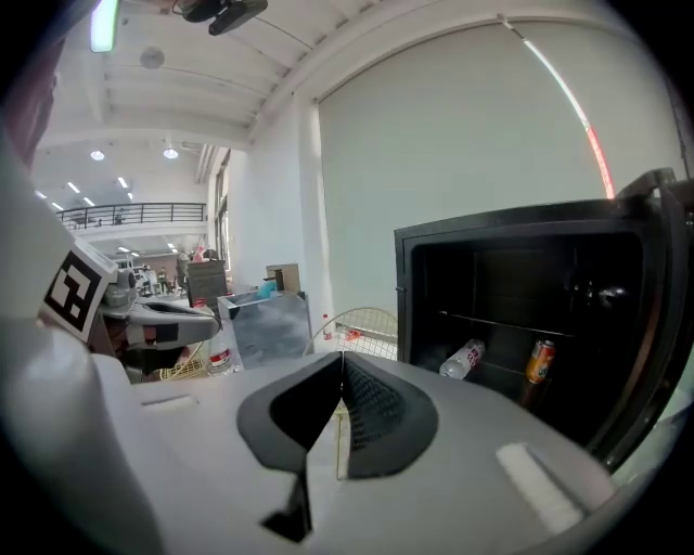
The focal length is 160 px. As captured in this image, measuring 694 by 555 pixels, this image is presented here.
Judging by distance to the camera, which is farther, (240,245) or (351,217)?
(240,245)

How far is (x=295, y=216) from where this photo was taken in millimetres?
1185

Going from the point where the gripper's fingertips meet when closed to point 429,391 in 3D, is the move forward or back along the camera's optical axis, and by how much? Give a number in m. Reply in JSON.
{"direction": "back", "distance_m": 0.050}

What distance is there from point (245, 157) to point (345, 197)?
6.537ft

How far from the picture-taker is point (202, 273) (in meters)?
1.678

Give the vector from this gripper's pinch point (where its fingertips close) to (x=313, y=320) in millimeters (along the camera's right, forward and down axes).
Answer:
(-199, 1092, 318)

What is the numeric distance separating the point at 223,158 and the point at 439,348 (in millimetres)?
5865

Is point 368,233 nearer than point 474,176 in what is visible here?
No

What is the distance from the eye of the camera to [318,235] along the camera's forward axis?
1.254 m

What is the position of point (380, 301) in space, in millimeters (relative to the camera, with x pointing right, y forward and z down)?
(256, 1057, 203)

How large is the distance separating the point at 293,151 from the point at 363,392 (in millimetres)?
1549

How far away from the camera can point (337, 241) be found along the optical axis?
1231 millimetres

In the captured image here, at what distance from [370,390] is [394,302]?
3.196 feet

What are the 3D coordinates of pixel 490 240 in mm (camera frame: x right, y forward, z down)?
(210, 182, -44)

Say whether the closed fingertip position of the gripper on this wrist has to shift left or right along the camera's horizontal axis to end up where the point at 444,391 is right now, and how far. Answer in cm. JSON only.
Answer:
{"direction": "right", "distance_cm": 5.1}

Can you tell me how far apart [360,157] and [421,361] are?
119.3 centimetres

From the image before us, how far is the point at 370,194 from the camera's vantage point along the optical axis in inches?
39.10

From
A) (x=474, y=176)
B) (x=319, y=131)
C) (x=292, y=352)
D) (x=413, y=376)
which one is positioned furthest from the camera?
(x=319, y=131)

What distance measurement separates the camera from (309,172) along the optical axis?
3.854 ft

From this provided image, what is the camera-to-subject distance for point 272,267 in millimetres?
1434

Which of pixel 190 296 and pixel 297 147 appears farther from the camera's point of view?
pixel 190 296

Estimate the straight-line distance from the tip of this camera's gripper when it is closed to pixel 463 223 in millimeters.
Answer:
243

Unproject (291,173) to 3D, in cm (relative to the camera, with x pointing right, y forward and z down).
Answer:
(-40.5, 118.4, -78.7)

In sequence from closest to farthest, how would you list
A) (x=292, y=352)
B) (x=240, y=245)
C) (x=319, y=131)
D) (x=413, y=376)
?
(x=413, y=376) → (x=292, y=352) → (x=319, y=131) → (x=240, y=245)

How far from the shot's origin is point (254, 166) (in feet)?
5.554

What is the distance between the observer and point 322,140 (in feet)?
3.933

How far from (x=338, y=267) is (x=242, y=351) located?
0.863m
